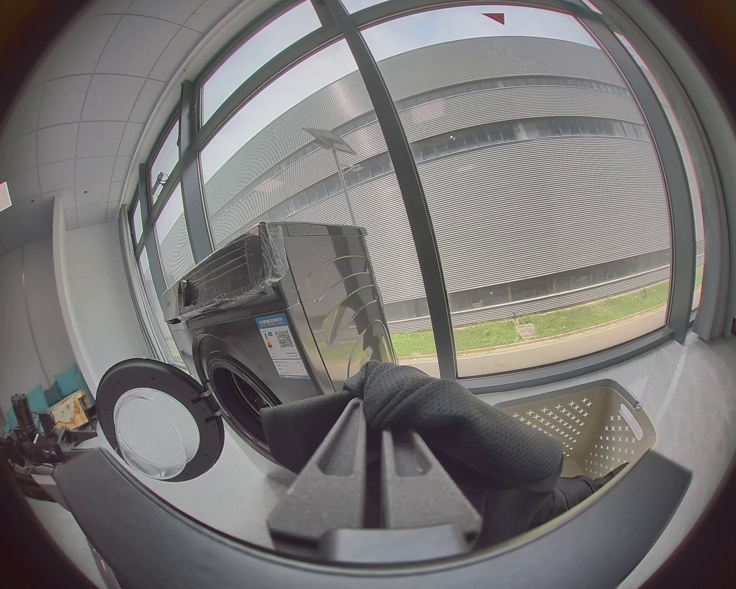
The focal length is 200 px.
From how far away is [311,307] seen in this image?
308 mm

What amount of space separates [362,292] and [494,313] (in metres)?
0.660

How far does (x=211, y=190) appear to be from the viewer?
1.183 meters

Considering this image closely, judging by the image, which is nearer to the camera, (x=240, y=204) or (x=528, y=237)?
(x=528, y=237)

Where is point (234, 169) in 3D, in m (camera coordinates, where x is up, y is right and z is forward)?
(0.849, -0.918, 1.058)

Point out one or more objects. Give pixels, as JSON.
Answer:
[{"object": "mesh cloth", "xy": [453, 422]}, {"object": "cream laundry basket", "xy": [590, 430]}]

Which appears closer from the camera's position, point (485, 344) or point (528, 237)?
point (528, 237)

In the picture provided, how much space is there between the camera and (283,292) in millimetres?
260

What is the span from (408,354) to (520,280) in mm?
630

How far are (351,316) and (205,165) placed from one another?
1.831 metres

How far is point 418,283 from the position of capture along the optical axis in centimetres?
84.7

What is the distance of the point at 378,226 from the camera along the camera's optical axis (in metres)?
0.838

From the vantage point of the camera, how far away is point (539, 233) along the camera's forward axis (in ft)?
2.080

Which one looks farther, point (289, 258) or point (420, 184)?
point (420, 184)

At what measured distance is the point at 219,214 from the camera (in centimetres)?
120.4

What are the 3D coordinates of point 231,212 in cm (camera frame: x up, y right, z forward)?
(56.9, -95.1, 115.5)

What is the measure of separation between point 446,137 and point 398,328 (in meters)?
0.875

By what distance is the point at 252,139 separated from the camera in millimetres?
951
